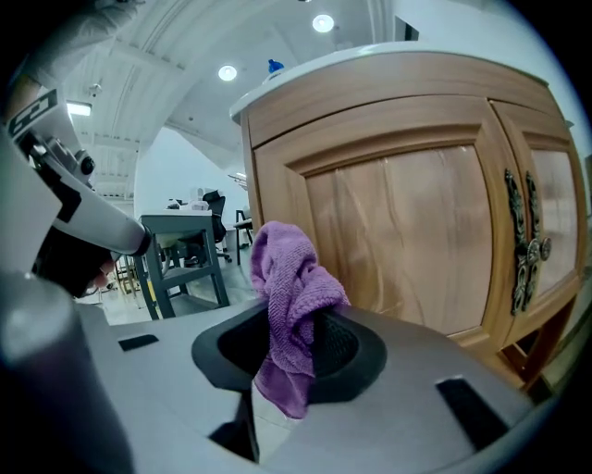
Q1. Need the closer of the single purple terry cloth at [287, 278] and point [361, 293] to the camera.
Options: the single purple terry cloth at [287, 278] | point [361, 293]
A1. the single purple terry cloth at [287, 278]

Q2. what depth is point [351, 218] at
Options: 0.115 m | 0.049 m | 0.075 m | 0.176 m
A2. 0.115 m

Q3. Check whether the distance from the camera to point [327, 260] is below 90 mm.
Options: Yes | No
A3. No

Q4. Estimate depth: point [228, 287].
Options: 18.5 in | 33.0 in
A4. 33.0 in

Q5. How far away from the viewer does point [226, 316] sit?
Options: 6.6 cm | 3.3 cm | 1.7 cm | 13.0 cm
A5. 6.6 cm

